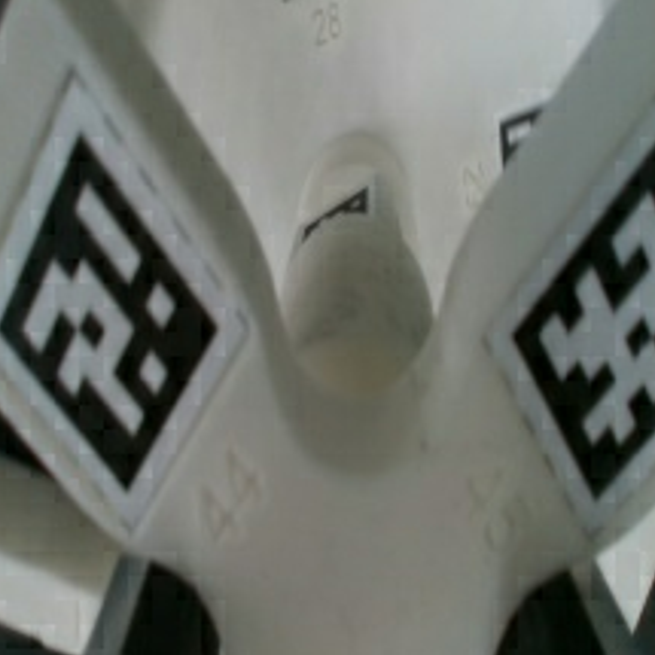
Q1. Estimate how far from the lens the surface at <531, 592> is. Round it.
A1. about 7cm

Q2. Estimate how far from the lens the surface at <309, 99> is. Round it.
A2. about 17cm

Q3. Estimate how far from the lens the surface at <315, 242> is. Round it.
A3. about 12cm

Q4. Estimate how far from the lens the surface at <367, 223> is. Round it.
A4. about 12cm

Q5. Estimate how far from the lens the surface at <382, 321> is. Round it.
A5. about 9cm

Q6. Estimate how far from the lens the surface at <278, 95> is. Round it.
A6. about 17cm

